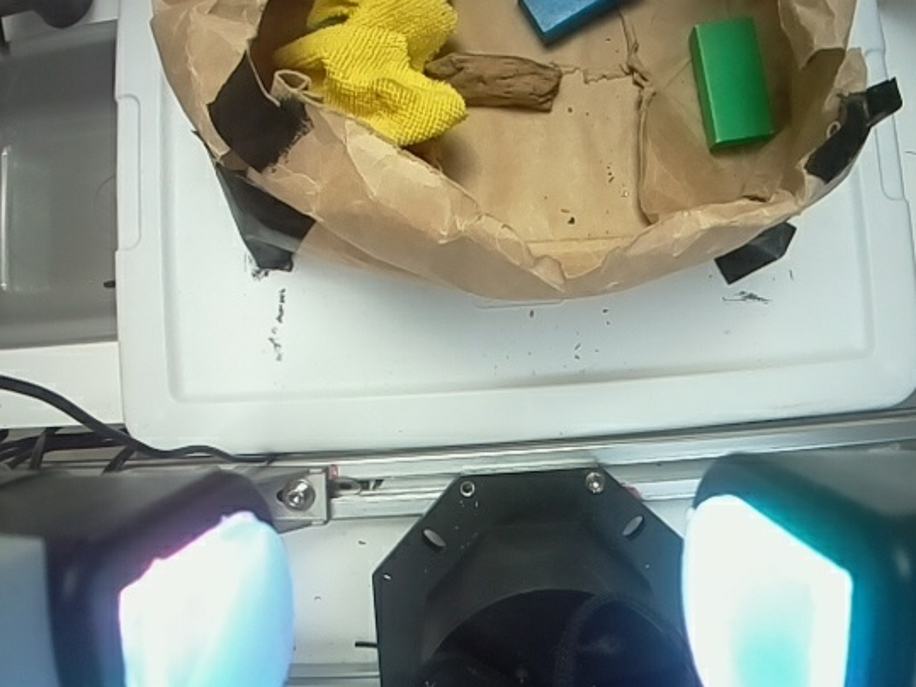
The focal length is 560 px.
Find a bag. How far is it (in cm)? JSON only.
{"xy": [602, 194], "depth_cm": 28.8}
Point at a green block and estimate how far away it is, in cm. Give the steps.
Pixel: (726, 58)
Edges: (699, 88), (764, 76)
Apparent span = sqrt((764 - 699)^2 + (88 - 76)^2) = 66 px
True span: about 3.2 cm
Depth = focal length * true span / apparent span = 560 * 3.2 / 66 = 27.2 cm
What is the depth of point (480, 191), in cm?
28.8
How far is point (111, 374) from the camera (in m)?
0.296
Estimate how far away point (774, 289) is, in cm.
28.2
